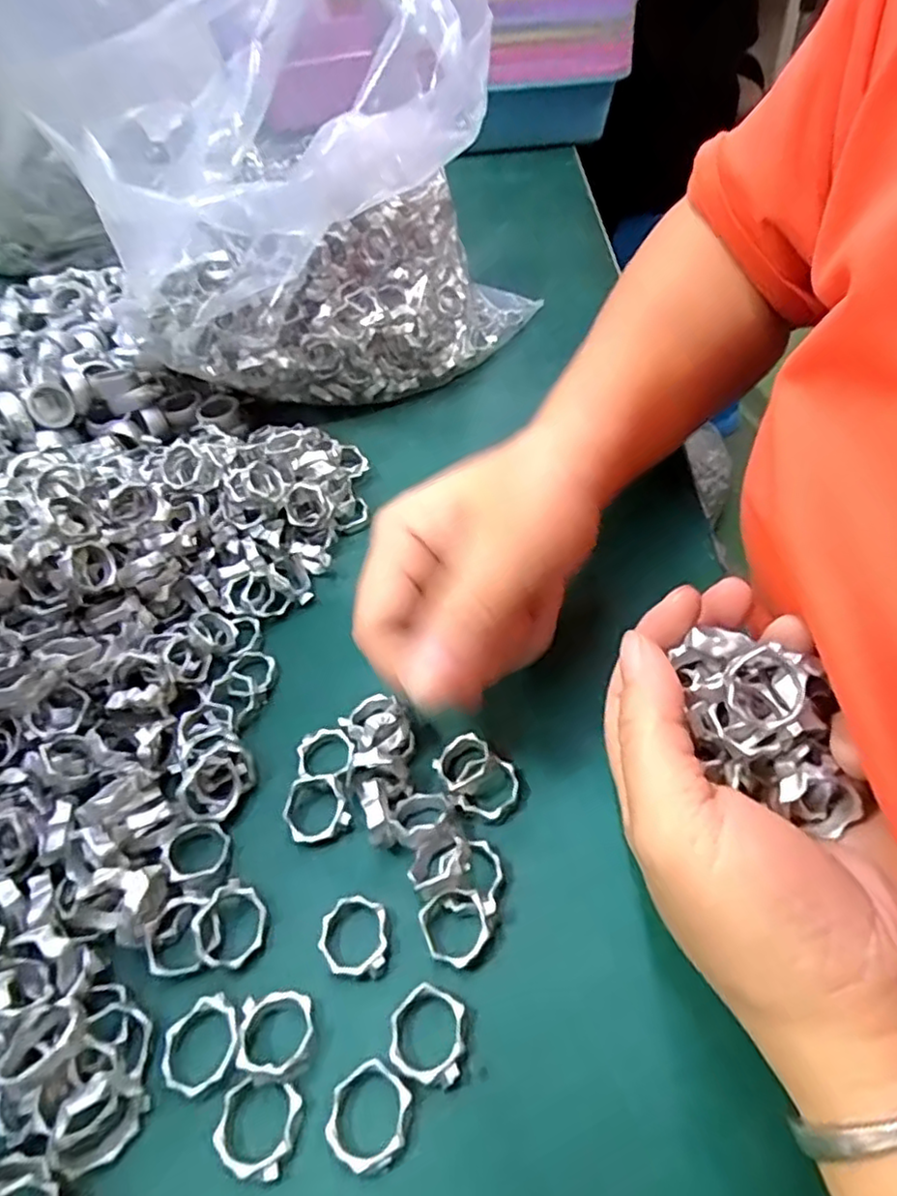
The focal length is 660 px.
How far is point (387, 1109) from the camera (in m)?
0.169
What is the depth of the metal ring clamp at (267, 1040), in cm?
18.3
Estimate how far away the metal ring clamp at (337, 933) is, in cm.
20.1
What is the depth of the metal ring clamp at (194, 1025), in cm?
18.4
